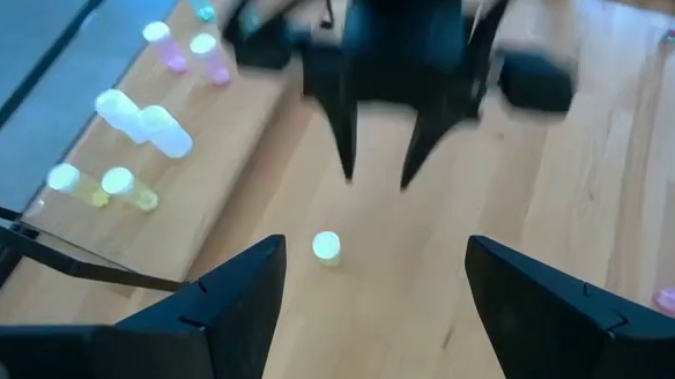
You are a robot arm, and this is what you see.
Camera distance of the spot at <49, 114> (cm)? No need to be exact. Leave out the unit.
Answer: 156
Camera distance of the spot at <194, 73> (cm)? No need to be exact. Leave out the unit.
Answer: 46
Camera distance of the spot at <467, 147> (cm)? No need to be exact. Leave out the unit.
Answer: 46
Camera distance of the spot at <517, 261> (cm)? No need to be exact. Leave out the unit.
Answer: 8
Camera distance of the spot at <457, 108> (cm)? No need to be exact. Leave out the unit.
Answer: 21
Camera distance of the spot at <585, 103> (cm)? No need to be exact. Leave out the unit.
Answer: 47
